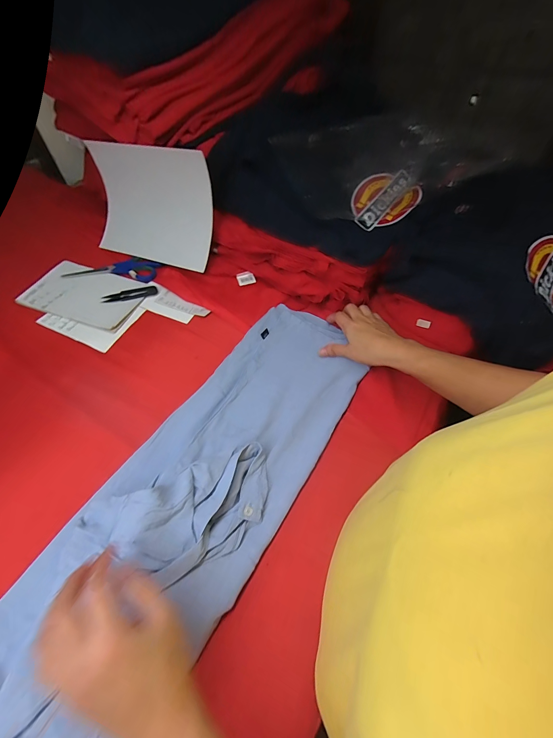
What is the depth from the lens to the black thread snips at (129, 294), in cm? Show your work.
Edges: (101, 300), (157, 289)
Physical span across the line of sight ≈ 10.8 cm
Span in pixels = sqrt((157 - 101)^2 + (300 - 289)^2) = 57 px
Focal length ≈ 300 px
Distance = focal length * physical span / span in pixels = 300 * 10.8 / 57 = 56.8 cm
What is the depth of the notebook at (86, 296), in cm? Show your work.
Edges: (16, 299), (141, 301)
Physical span across the line of sight ≈ 23.4 cm
Span in pixels = sqrt((141 - 16)^2 + (301 - 299)^2) = 125 px
Distance = focal length * physical span / span in pixels = 300 * 23.4 / 125 = 56.2 cm
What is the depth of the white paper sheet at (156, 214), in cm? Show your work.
Edges: (148, 145), (148, 259)
Physical span across the line of sight ≈ 21.4 cm
Span in pixels = 259 - 145 = 114 px
Distance = focal length * physical span / span in pixels = 300 * 21.4 / 114 = 56.3 cm
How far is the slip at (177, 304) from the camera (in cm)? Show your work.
Edges: (152, 283), (209, 313)
Physical span across the line of sight ≈ 12.0 cm
Span in pixels = sqrt((209 - 152)^2 + (313 - 283)^2) = 64 px
Distance = focal length * physical span / span in pixels = 300 * 12.0 / 64 = 56.2 cm
